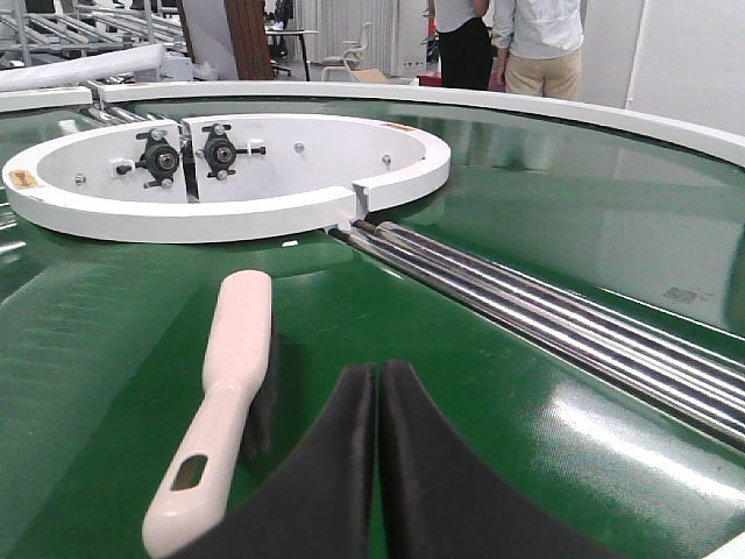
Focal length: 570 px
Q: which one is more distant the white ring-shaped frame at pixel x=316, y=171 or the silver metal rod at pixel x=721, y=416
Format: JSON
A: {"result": "white ring-shaped frame"}
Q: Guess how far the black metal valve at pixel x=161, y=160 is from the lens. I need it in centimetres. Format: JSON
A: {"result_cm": 101.9}
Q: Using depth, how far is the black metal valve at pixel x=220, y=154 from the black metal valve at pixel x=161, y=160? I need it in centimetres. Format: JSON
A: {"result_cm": 11.6}
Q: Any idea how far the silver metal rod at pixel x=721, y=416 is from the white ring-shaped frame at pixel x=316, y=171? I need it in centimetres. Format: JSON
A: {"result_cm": 88.4}
